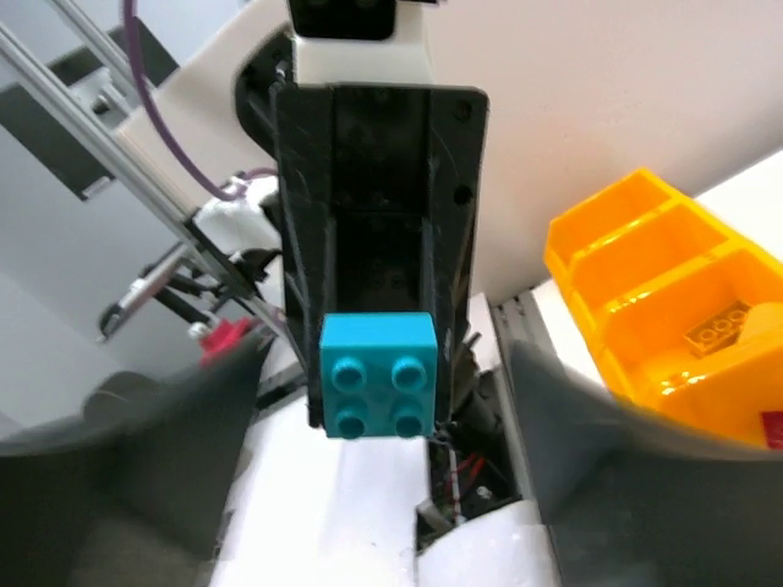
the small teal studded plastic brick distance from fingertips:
2.1 cm
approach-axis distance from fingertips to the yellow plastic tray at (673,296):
21.4 cm
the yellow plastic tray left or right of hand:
right
